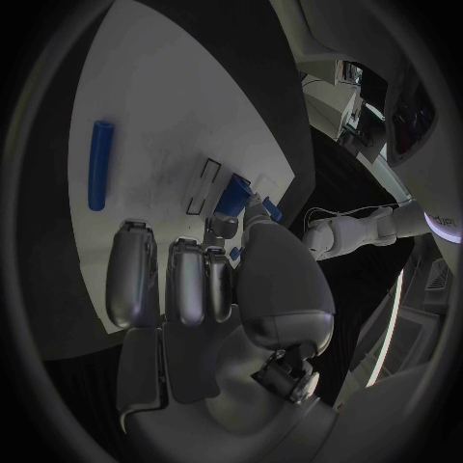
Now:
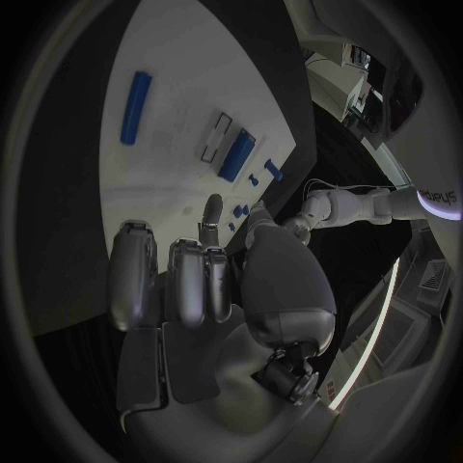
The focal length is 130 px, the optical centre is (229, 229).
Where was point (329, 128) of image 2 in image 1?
[324, 149]
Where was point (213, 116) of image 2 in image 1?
[198, 162]
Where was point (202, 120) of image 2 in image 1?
[184, 168]
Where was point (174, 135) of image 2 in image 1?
[152, 190]
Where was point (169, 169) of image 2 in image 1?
[151, 226]
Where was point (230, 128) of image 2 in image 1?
[219, 175]
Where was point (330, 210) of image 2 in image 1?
[333, 240]
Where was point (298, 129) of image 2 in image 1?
[296, 160]
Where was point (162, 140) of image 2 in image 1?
[138, 197]
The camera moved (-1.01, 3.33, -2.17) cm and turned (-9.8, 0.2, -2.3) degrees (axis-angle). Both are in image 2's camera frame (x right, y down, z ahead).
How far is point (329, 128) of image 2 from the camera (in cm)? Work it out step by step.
Same point in image 1: (324, 149)
Lens distortion: too large to triangulate
Depth: about 99.1 cm
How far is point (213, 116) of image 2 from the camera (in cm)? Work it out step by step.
Same point in image 1: (198, 162)
Lens distortion: too large to triangulate
Depth: about 13.4 cm
